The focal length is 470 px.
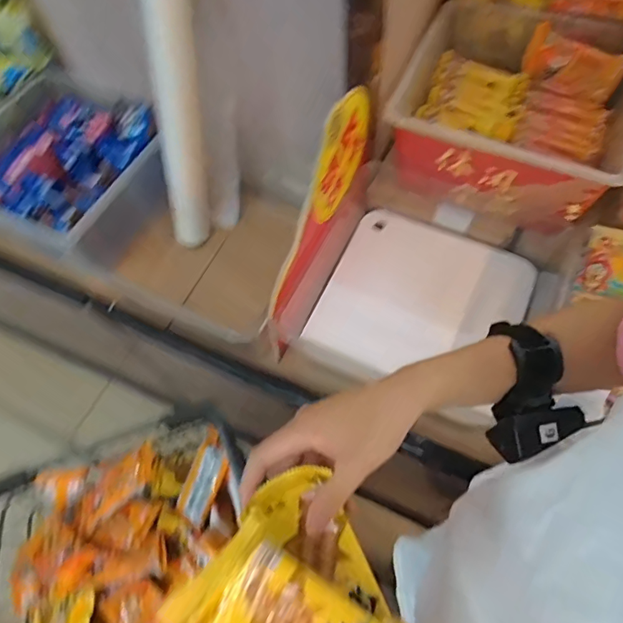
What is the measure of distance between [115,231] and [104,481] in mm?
407

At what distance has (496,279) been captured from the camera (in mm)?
673

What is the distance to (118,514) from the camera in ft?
2.290

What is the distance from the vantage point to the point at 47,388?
1.486 metres

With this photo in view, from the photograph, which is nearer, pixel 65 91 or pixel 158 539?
pixel 158 539

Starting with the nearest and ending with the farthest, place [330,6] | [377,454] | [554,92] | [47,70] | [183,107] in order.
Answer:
1. [377,454]
2. [330,6]
3. [183,107]
4. [554,92]
5. [47,70]

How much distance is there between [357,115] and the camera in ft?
1.867

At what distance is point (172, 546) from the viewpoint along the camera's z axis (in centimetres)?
68.4

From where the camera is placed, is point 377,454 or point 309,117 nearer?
point 377,454

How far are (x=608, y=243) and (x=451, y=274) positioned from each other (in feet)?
0.648

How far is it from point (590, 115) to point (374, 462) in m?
0.668

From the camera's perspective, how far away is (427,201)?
697 millimetres

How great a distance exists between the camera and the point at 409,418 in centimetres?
32.3

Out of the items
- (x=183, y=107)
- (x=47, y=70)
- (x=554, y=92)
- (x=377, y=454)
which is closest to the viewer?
(x=377, y=454)

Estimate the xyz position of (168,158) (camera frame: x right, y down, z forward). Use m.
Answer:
(-0.211, -0.225, 0.691)

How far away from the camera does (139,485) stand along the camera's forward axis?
0.691m

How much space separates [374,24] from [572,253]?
443mm

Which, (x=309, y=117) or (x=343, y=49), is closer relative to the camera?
(x=343, y=49)

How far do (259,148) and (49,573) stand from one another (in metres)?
0.683

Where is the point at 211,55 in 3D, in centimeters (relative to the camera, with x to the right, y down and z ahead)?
(-13.2, -33.7, 61.5)

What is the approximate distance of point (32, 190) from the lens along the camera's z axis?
74.5cm

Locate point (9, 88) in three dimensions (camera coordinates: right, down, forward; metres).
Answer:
(-0.520, -0.385, 0.807)
